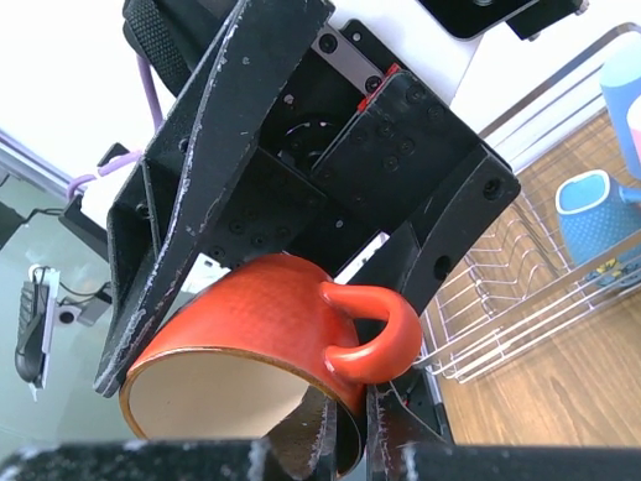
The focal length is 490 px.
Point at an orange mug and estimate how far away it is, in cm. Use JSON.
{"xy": [245, 355], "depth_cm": 11.7}
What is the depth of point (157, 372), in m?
0.13
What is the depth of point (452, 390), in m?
0.61
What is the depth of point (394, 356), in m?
0.12
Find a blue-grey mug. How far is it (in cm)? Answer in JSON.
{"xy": [600, 213], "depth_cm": 43.6}
